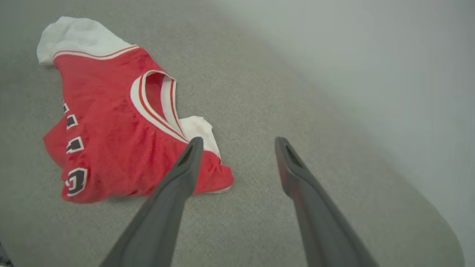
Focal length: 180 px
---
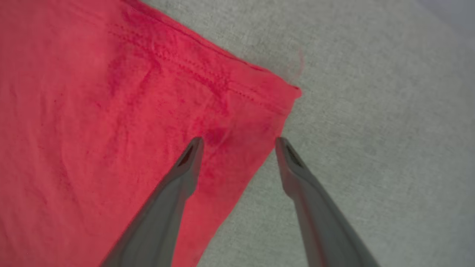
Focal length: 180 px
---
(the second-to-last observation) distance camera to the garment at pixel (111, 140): 17.8 centimetres.
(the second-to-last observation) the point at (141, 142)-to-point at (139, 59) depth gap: 9.2 centimetres.
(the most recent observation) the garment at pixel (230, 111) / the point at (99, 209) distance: 10.9 centimetres.
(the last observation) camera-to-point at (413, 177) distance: 13.7 centimetres.
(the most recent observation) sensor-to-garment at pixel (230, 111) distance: 11.1 centimetres.
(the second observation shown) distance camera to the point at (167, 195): 7.2 centimetres.
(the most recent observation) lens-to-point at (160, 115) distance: 10.7 centimetres.
